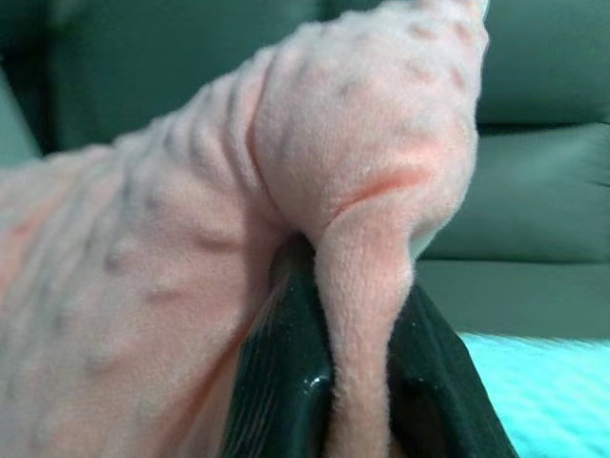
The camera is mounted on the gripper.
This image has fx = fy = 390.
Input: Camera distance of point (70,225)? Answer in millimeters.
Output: 139 millimeters.
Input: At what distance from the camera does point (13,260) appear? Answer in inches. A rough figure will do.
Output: 6 inches.
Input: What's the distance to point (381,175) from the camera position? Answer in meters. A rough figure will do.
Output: 0.07 meters.
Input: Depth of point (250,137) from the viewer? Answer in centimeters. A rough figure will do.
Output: 10 centimeters.
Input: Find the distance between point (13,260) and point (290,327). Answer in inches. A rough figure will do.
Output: 5 inches.
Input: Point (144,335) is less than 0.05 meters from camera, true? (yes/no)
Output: No.
